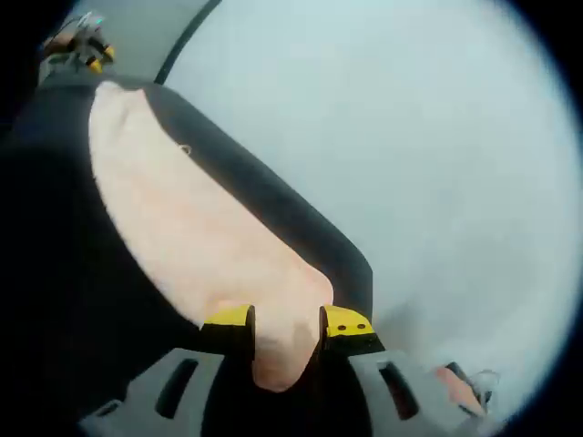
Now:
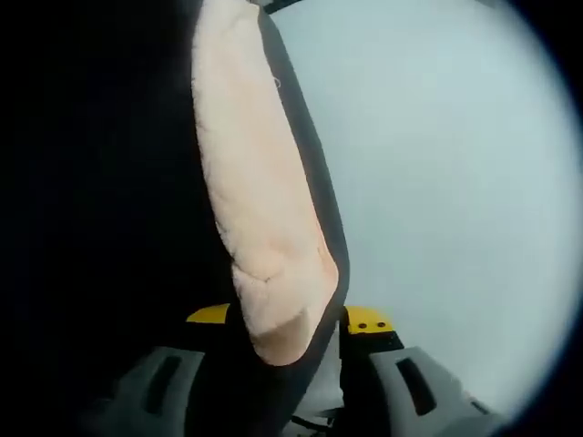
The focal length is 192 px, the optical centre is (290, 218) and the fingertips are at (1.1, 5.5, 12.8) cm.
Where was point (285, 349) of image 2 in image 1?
[279, 376]
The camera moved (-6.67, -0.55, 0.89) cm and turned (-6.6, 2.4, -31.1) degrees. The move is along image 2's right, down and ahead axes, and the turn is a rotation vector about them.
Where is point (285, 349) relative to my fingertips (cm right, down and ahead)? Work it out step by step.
In image 1: (279, 376)
Lens distortion: too large to triangulate
Depth ≈ 10.8 cm
Right of the camera ≈ -0.4 cm
Down from the camera ≈ 8.9 cm
From the fingertips = (right, down, depth) - fingertips = (-0.4, 8.9, 10.8) - (1.1, 5.5, 12.8) = (-1.5, 3.4, -2.0) cm
Would closing now pinch that exact spot? no
